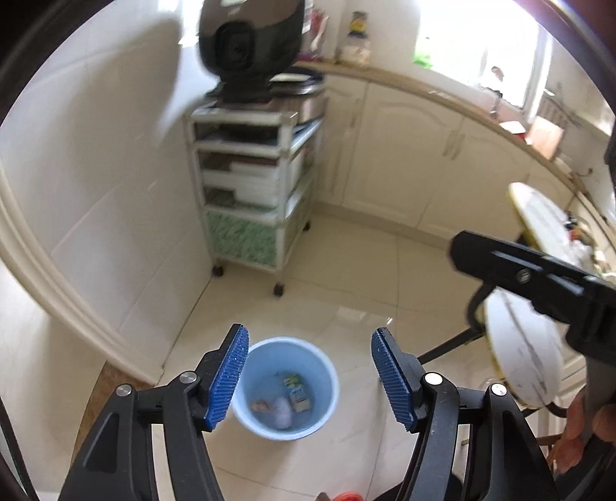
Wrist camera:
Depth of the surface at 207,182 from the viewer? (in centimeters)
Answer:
74.8
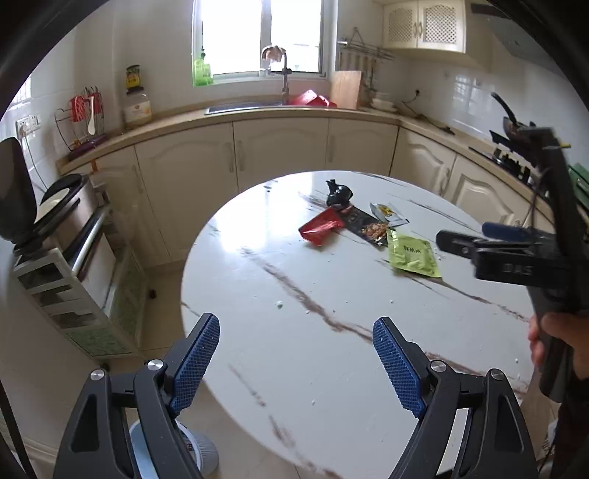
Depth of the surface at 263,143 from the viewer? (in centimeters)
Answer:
94.0
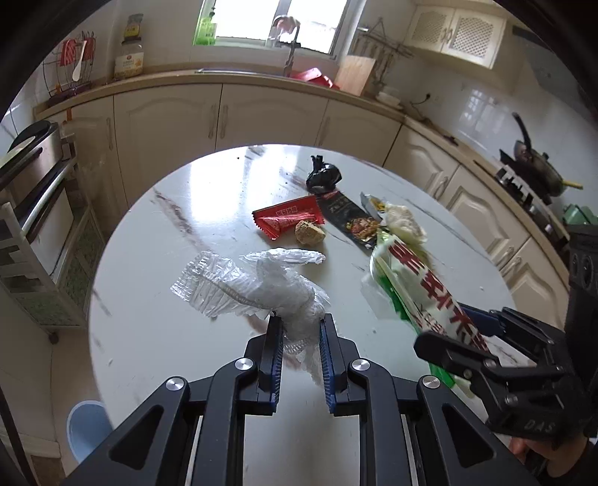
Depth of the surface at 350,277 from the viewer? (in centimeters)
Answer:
24.2
